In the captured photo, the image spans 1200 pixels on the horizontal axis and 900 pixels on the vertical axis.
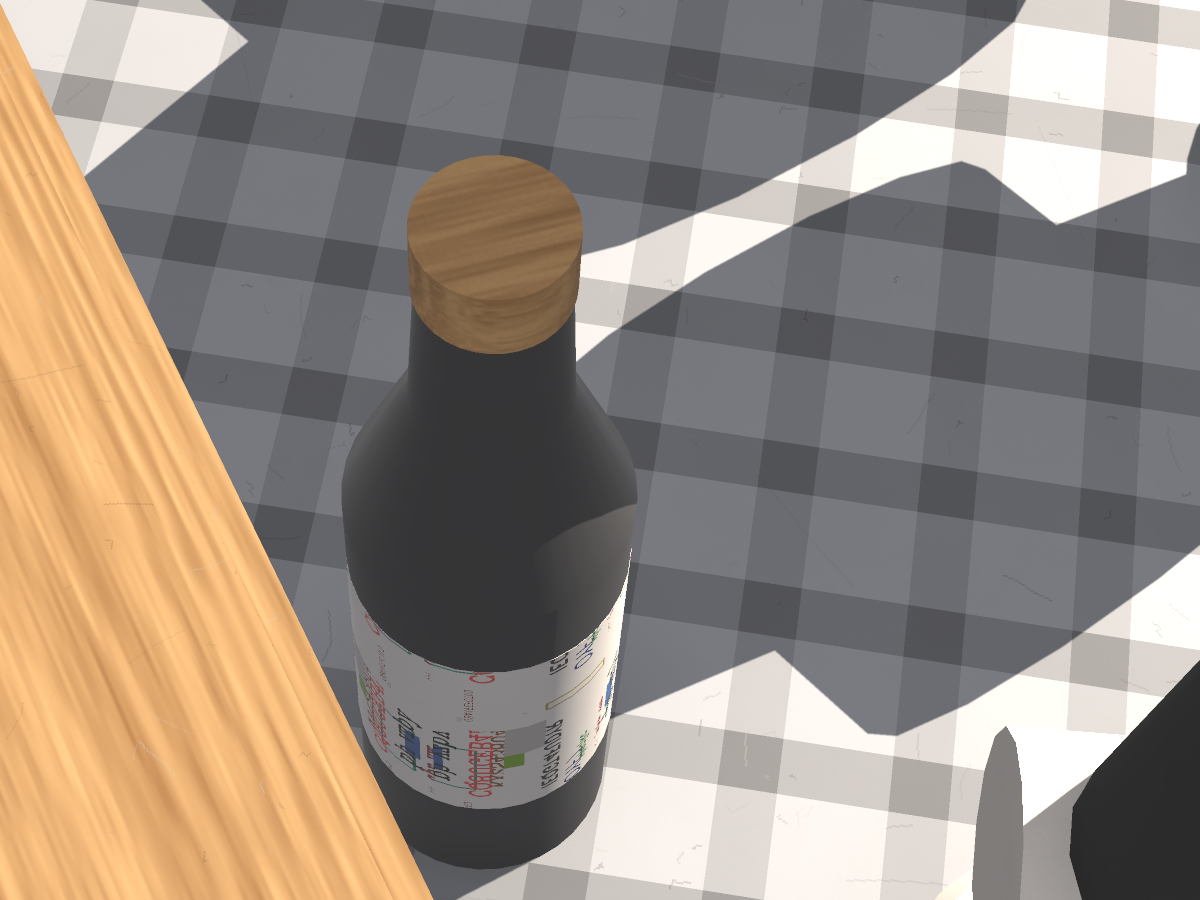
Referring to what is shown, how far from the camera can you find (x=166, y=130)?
71.4cm

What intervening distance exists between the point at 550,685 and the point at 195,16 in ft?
0.980

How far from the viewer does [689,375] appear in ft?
2.236

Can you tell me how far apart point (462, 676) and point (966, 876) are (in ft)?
0.469

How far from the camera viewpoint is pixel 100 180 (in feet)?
2.311

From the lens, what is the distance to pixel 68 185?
1.040ft

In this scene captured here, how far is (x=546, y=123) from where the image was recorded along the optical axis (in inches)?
28.43

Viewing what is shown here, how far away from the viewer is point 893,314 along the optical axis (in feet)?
2.280

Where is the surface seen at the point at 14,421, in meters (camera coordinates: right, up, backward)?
(-0.071, 0.003, -0.299)

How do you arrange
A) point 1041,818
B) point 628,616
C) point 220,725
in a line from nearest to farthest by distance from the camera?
1. point 220,725
2. point 1041,818
3. point 628,616

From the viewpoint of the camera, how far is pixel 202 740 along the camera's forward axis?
28.0 centimetres

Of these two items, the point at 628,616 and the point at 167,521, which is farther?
the point at 628,616

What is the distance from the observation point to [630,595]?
64.7cm

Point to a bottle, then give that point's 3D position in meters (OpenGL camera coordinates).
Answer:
(489, 531), at (-0.021, -0.015, -0.473)

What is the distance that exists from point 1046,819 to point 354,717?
213mm

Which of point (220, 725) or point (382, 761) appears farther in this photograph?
point (382, 761)

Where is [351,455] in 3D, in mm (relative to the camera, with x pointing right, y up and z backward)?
(-50, -1, -501)

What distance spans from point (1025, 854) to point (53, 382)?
237 millimetres
